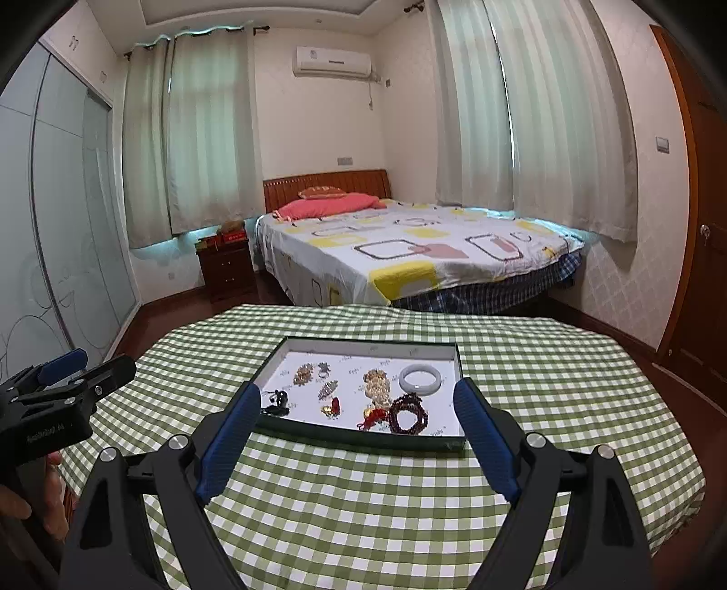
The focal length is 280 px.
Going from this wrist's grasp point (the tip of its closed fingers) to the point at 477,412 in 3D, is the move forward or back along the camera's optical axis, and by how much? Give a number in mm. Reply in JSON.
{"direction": "back", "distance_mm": 37}

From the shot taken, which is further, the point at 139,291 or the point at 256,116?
the point at 139,291

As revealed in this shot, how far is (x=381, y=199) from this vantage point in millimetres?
2722

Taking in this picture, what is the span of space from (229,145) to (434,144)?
185.1 cm

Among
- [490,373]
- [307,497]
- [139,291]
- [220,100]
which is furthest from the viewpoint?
[139,291]

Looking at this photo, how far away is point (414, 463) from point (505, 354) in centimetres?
29.4

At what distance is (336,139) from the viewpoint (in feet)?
8.29

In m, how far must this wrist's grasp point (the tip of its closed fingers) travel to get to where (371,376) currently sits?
0.34

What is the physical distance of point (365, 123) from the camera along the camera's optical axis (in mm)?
2580

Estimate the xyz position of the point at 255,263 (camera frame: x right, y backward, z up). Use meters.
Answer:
(-0.966, -2.536, 0.458)

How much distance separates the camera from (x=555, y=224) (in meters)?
1.36

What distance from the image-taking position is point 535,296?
117.8cm

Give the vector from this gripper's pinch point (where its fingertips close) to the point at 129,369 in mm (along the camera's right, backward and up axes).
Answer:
(-145, -1, 0)

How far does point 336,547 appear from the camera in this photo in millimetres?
209

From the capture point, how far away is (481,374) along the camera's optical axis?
43.7 centimetres

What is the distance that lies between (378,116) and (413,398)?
10.571 feet

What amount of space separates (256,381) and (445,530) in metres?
0.36

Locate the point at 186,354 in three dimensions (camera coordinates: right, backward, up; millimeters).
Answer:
(-398, -567, -102)

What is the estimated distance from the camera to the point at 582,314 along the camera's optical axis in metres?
1.34

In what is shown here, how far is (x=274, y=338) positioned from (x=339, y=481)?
0.39 m

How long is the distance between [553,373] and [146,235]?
2.82m

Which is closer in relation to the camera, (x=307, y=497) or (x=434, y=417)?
(x=307, y=497)

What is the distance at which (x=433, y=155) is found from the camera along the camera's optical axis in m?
2.18

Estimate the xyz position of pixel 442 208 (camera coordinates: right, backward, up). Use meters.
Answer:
(0.712, -2.098, 0.845)

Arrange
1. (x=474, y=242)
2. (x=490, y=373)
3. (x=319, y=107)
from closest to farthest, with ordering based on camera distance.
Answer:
(x=490, y=373) → (x=474, y=242) → (x=319, y=107)

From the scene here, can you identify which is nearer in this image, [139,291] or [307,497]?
[307,497]

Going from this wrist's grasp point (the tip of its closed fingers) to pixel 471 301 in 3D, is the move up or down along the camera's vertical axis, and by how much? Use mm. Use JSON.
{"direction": "up", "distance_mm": 71}
